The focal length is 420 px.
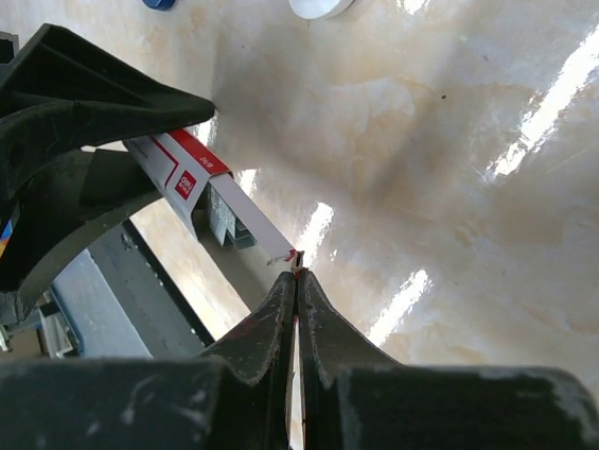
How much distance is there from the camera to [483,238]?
0.432ft

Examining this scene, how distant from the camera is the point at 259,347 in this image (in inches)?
3.23

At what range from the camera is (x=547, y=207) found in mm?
115

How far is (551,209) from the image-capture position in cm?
11.4

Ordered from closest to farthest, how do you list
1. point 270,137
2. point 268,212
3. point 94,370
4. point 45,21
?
point 94,370 → point 270,137 → point 268,212 → point 45,21

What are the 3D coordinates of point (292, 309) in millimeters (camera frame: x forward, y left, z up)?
(108, 2, -22)

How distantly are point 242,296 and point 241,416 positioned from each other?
0.391 feet

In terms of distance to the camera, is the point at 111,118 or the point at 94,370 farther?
the point at 111,118

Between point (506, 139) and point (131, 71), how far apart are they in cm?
16.6

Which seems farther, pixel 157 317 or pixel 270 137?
pixel 157 317

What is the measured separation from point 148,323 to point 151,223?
0.398 ft

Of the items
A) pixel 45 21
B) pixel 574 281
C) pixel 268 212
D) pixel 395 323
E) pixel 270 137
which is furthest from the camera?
pixel 45 21

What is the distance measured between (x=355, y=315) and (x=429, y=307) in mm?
42

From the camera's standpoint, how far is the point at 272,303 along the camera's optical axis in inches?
4.34

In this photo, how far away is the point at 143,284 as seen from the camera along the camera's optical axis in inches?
15.39

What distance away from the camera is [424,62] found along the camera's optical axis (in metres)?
0.13

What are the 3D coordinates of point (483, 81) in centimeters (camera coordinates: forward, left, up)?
(11.7, -5.3, 4.1)

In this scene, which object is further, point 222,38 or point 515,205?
point 222,38

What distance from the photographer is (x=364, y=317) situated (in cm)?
18.6

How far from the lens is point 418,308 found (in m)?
0.16

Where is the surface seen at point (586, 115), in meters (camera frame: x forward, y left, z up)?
(0.101, -0.072, 0.027)

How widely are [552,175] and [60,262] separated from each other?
0.18 meters
